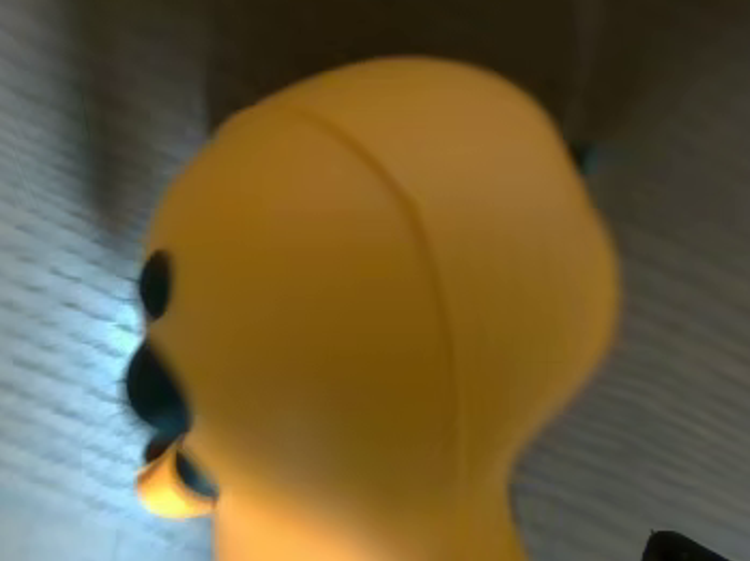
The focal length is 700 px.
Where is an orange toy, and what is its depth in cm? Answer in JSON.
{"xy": [381, 276], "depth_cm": 7.5}
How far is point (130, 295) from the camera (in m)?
0.141
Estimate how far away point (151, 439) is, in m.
0.155
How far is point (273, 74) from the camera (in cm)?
12.2
